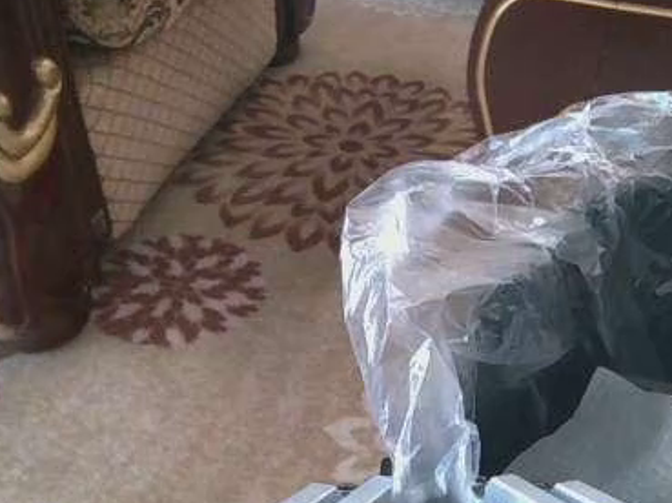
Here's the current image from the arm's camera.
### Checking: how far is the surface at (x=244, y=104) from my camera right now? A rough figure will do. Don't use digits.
One hundred thirty-three centimetres

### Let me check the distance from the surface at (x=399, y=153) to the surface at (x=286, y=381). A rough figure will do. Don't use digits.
Fifty-two centimetres

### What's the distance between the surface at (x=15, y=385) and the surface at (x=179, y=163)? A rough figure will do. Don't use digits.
Forty-one centimetres

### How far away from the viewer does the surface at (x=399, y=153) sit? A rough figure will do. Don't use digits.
One hundred twenty centimetres

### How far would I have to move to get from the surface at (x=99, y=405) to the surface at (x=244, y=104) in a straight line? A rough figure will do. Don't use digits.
Seventy centimetres

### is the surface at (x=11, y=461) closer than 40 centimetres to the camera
No

